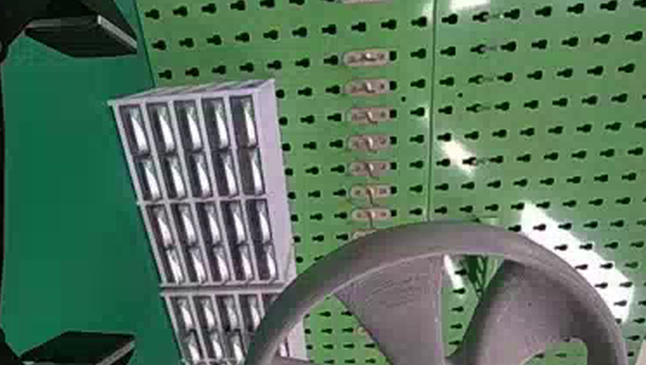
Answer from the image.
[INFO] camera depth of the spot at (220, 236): 604 mm.
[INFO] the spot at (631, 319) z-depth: 825 mm.
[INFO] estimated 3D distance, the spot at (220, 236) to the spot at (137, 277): 147 mm.
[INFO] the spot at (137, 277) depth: 587 mm.
